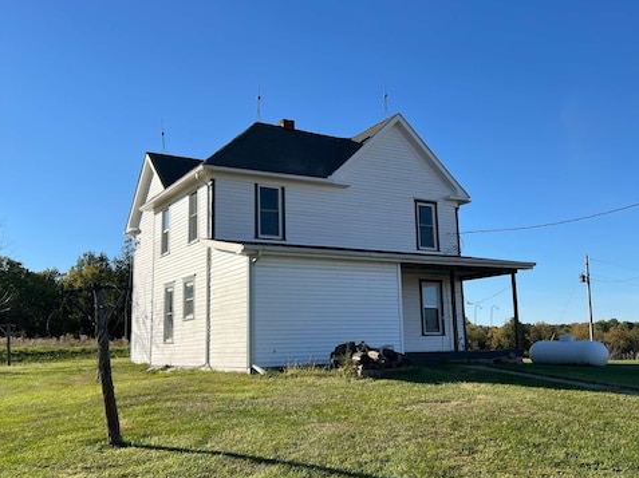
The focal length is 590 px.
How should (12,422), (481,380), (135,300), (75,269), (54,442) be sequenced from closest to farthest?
1. (54,442)
2. (12,422)
3. (481,380)
4. (135,300)
5. (75,269)

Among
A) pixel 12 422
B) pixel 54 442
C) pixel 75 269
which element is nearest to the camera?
pixel 54 442

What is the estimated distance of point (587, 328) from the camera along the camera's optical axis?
132ft

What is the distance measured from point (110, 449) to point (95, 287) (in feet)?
6.36

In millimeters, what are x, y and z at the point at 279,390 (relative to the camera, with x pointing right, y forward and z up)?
(-727, 10639, -2733)

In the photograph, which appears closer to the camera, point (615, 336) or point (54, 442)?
point (54, 442)

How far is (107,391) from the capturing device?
23.9ft

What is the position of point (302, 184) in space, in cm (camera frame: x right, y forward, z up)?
(-53, 1797, 167)

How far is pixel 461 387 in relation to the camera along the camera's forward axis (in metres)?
10.8

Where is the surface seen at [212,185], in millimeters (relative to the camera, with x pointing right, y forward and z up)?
(-3016, 16636, 1507)

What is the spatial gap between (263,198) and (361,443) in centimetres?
1142

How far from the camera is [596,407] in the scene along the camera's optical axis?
8.87m

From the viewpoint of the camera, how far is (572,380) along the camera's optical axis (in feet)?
41.5

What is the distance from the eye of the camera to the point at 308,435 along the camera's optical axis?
283 inches

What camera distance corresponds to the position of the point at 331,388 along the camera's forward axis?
10574 millimetres

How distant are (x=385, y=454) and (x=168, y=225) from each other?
50.3 ft

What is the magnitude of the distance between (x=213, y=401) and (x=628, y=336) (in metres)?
32.4

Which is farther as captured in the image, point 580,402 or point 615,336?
point 615,336

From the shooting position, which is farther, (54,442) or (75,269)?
(75,269)

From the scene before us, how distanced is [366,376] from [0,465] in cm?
727

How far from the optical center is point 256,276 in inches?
559

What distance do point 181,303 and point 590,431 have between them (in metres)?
13.4

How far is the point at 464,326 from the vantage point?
19.7 m
